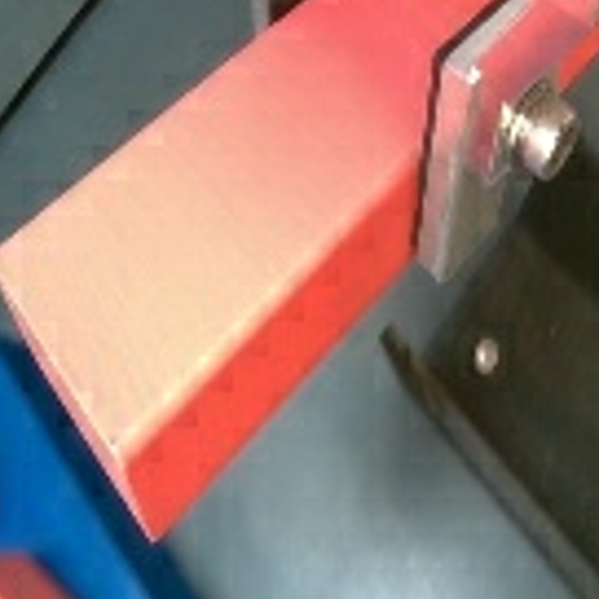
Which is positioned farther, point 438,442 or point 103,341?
point 438,442

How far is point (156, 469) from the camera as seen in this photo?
0.11m

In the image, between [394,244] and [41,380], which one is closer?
[394,244]

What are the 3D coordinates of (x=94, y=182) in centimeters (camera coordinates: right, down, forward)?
(-3.7, -1.6, 12.8)

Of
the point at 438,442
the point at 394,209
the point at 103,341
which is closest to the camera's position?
the point at 103,341

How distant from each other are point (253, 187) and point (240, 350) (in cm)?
2.6

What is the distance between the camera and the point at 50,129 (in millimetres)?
399

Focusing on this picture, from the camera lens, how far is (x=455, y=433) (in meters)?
0.25

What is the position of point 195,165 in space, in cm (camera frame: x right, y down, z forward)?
(-1.9, -1.9, 13.0)

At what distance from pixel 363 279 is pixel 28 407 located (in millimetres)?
221

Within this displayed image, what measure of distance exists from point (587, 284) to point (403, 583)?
0.416 feet

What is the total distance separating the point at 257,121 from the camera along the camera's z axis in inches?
5.36

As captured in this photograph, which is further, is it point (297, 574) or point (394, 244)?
point (297, 574)

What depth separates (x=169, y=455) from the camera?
0.368 ft

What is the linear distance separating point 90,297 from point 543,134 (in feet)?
0.26

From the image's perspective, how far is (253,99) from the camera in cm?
13.8

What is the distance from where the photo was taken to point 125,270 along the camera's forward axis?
0.12 metres

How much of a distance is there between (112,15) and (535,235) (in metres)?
0.26

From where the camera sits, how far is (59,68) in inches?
16.00

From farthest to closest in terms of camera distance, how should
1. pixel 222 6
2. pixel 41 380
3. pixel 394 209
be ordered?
1. pixel 222 6
2. pixel 41 380
3. pixel 394 209

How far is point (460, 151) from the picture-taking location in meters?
0.12

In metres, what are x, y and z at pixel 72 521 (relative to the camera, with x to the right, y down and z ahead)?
(-0.095, 0.070, 0.292)

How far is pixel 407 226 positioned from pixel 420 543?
0.611 feet
